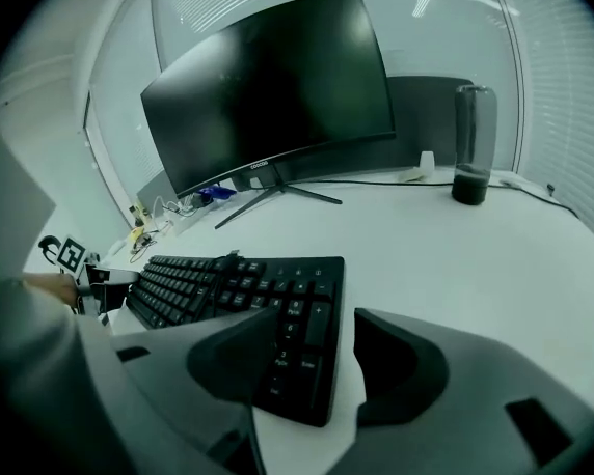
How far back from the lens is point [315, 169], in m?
0.444
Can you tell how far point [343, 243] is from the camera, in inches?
8.8
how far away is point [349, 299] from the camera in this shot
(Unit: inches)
6.1
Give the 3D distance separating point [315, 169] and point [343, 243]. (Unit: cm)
30.7
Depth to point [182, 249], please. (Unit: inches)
15.1
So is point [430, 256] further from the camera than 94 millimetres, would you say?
yes
